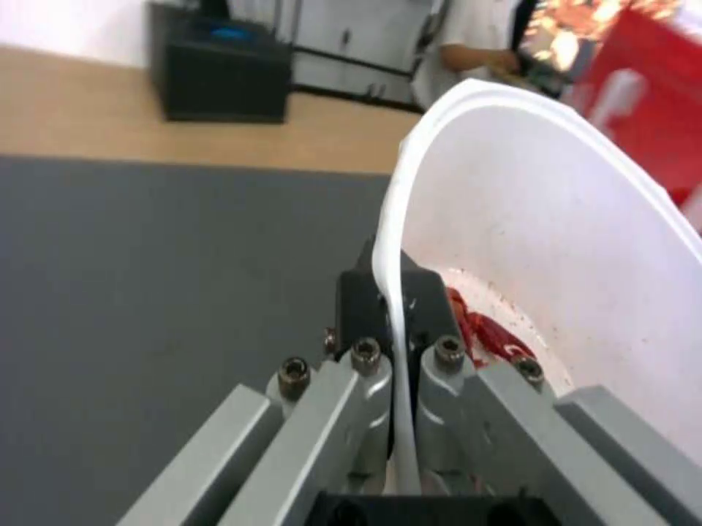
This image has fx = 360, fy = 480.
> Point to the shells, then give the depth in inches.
The camera can't see the shells from here.
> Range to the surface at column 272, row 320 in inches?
Approx. 13.4 inches
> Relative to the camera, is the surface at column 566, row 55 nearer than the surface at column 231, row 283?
No
